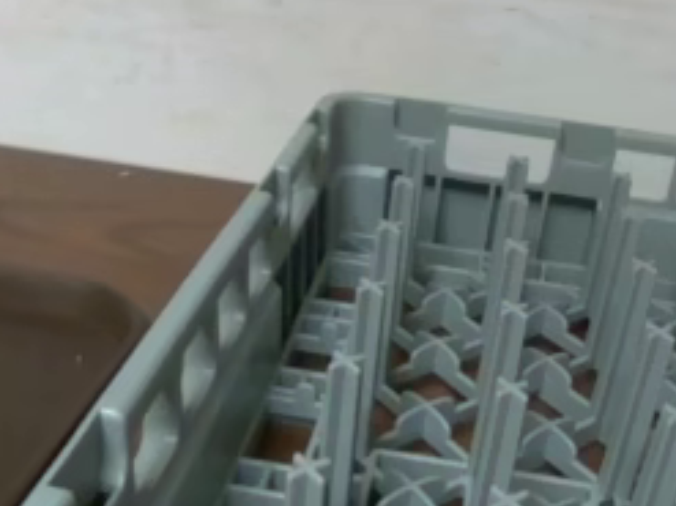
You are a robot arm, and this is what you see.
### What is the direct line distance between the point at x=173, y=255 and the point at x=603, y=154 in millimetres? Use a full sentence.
The direct distance between the point at x=173, y=255 and the point at x=603, y=154 works out to 255 mm.

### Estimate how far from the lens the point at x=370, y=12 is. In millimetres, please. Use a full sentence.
In camera coordinates, the point at x=370, y=12 has a depth of 572 mm.

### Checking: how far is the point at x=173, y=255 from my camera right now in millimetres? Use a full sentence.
The range from the camera to the point at x=173, y=255 is 532 mm.

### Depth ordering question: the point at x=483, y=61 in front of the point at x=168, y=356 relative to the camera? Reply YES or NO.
NO

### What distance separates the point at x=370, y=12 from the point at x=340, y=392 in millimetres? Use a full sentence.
The estimated distance from the point at x=340, y=392 to the point at x=370, y=12 is 351 mm.

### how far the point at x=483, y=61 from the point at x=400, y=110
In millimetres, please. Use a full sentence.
The direct distance between the point at x=483, y=61 and the point at x=400, y=110 works out to 102 mm.

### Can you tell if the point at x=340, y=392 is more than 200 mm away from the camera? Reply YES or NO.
YES

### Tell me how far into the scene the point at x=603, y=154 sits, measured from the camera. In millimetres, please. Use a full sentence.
The point at x=603, y=154 sits 501 mm from the camera.

